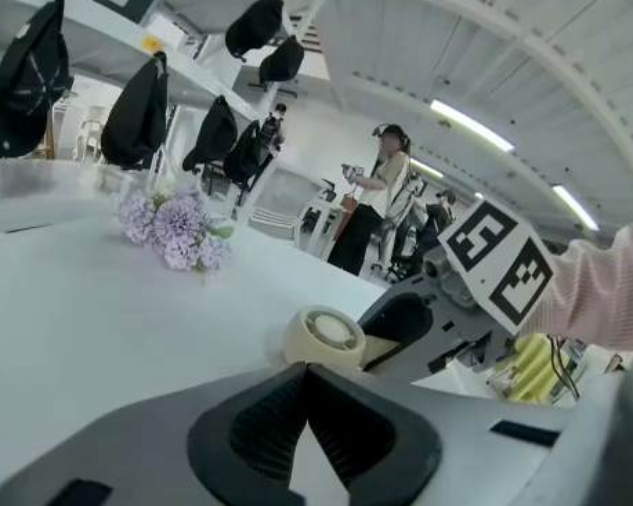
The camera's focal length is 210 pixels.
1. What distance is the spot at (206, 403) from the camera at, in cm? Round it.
Around 6 cm
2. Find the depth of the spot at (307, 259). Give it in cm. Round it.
Around 49 cm
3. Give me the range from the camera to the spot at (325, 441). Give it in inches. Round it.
Around 3 in
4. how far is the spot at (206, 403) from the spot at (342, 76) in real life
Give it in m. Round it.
Around 4.04 m
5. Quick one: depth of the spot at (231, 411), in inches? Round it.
Around 2 in
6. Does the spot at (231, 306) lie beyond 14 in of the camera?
Nope
